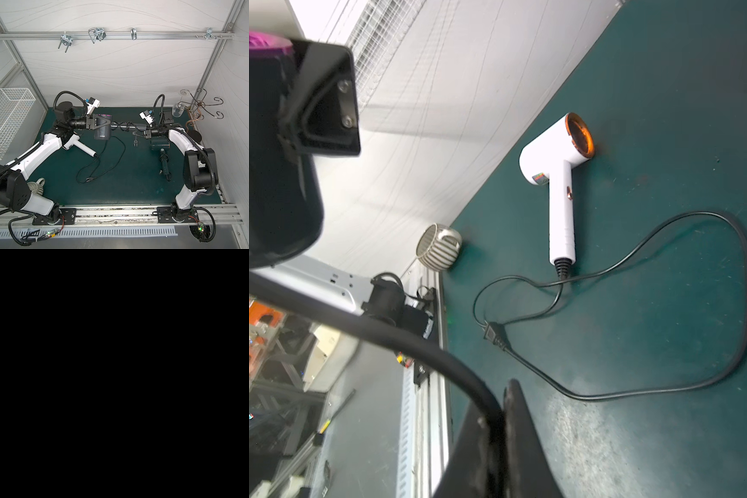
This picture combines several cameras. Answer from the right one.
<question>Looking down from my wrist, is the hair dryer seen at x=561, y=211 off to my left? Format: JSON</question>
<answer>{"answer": false}</answer>
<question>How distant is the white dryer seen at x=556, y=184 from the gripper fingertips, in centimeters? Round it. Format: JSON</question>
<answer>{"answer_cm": 39}</answer>
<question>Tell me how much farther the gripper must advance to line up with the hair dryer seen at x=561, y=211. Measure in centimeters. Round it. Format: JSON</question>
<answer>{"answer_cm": 34}</answer>
